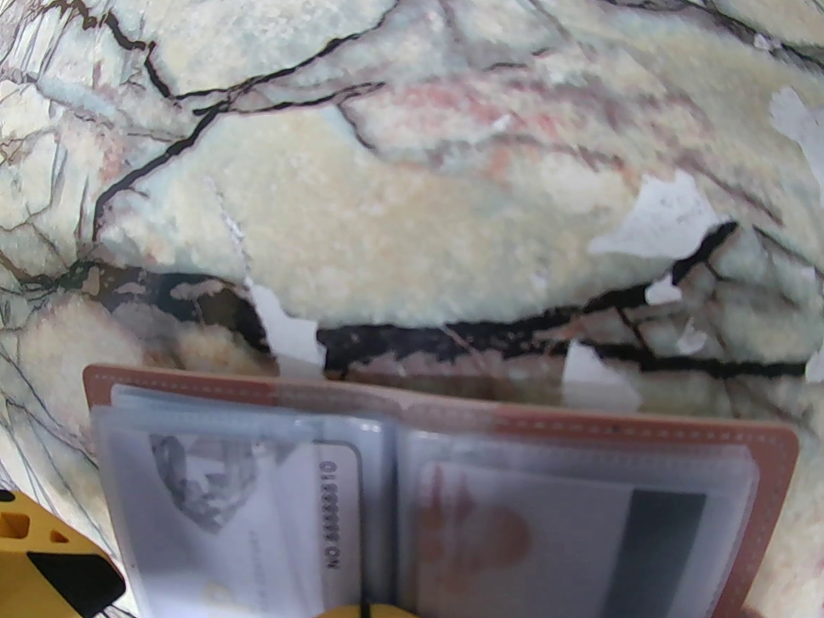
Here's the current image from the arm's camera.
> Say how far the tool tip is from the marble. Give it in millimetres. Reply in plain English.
The separation between the fingertips and the marble measures 85 millimetres.
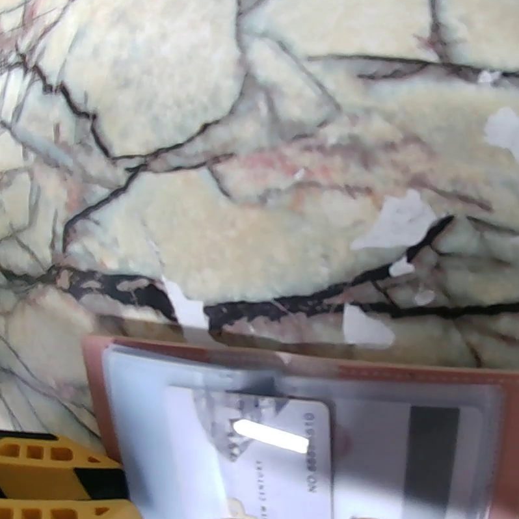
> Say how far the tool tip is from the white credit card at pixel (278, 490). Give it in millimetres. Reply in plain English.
The separation between the fingertips and the white credit card at pixel (278, 490) measures 40 millimetres.
